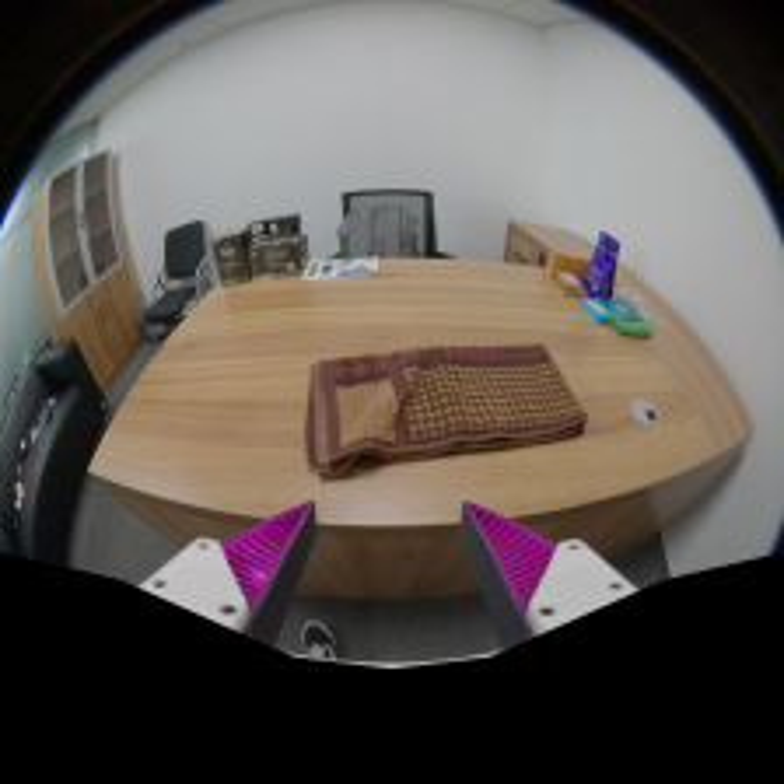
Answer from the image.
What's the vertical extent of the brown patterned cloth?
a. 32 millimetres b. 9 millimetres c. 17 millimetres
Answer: a. 32 millimetres
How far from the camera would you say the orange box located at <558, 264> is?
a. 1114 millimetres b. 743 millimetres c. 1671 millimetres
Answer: b. 743 millimetres
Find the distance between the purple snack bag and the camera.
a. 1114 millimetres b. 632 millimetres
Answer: b. 632 millimetres
